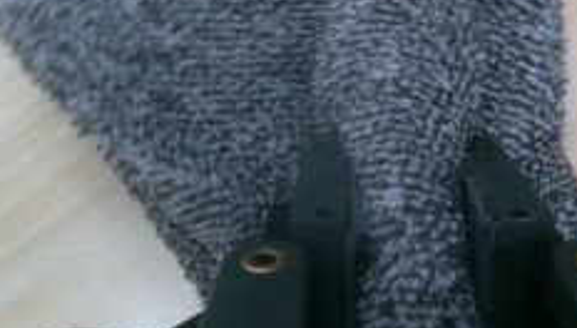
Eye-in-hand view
1. Would the grey fuzzy cloth @ x=317, y=18 be farther from the viewpoint than pixel x=16, y=314? Yes or no?
No.
2. Who's farther from the camera here, pixel x=217, y=192 or pixel x=135, y=219?
Pixel x=135, y=219.
3. Pixel x=217, y=192 and the grey fuzzy cloth @ x=317, y=18: distance?
Approximately 34 mm.
